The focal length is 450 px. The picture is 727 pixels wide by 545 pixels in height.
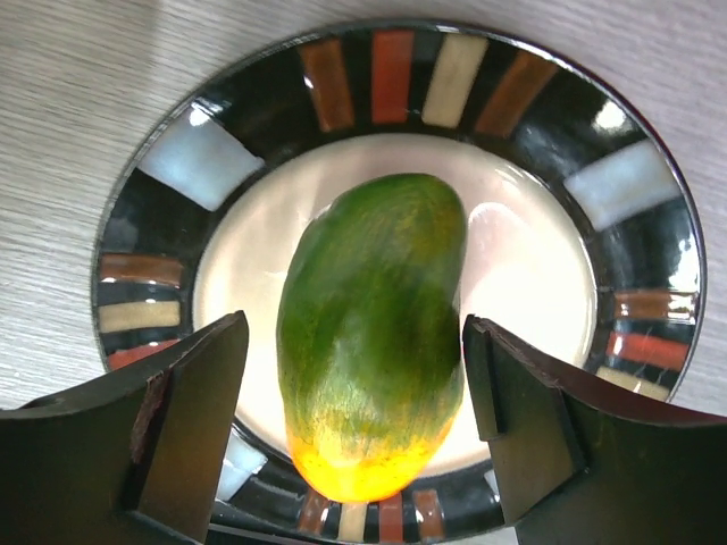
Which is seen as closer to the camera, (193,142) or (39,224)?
(193,142)

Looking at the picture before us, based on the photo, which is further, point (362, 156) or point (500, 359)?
point (362, 156)

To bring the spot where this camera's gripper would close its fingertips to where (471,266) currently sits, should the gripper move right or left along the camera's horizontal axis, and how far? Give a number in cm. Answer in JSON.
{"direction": "right", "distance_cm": 4.3}

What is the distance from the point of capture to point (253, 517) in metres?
0.205

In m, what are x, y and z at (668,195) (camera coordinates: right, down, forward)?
(0.096, -0.024, 0.140)

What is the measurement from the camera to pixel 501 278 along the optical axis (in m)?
0.170

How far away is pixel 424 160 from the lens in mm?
149

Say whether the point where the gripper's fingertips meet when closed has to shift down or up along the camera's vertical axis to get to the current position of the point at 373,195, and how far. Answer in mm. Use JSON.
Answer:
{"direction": "up", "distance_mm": 41}

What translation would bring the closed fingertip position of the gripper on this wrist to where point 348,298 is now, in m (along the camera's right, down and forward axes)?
(-0.002, -0.011, -0.025)

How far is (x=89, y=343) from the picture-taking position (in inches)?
7.69

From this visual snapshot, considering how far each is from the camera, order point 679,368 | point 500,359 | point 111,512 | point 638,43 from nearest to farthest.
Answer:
point 111,512 → point 500,359 → point 638,43 → point 679,368

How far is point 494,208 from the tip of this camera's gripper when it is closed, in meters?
0.064

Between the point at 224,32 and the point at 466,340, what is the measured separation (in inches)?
5.14

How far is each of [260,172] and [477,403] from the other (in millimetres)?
103

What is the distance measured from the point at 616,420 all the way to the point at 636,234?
0.110 m

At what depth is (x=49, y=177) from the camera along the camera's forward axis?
6.47 inches

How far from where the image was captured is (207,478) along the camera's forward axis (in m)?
0.111

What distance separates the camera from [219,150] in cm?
14.0

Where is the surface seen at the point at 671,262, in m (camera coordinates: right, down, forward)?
(0.105, -0.003, 0.151)

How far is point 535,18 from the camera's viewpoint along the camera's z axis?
0.143m

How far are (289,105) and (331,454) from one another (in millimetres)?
104

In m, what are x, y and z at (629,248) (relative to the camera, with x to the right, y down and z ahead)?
(0.092, -0.008, 0.154)

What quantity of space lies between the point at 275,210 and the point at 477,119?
74 millimetres

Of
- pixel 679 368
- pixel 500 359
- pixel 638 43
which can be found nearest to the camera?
pixel 500 359

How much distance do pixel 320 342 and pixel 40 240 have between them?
13.1 cm

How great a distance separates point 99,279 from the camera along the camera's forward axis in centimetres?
15.3
